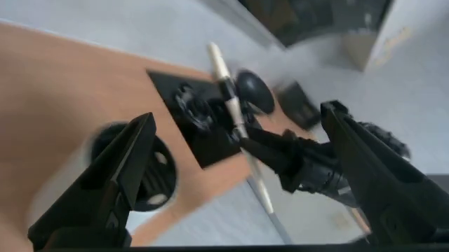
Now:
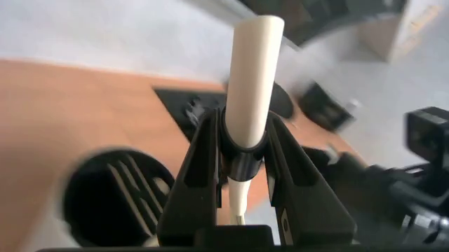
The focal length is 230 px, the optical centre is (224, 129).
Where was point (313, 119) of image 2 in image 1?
[290, 116]
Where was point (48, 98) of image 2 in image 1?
[49, 69]
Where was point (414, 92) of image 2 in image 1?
[382, 102]
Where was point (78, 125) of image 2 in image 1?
[77, 99]
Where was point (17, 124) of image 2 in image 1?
[22, 92]
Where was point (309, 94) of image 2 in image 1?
[289, 93]
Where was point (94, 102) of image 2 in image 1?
[92, 78]
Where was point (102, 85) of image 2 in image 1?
[100, 62]
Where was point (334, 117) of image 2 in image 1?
[310, 117]
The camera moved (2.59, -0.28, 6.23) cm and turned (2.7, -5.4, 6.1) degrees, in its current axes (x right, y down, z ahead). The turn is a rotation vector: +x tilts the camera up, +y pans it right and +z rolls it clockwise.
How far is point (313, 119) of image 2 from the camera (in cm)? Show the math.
Match in image 1: (290, 116)
Lens distortion: small
Corrected for the turn = (290, 116) rotated by (-2.7, 5.4, -6.1) degrees = (313, 118)
Shift in y = 118 − 119 = -1 px, too small to triangulate
Estimated depth ≈ 160.0 cm
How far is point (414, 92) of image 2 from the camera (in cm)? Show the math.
Match in image 1: (382, 102)
Lens distortion: small
Corrected for the turn = (382, 102) rotated by (-2.7, 5.4, -6.1) degrees = (411, 92)
Shift in x = 411 − 414 = -3 px, too small to triangulate
Estimated depth ≈ 155.8 cm
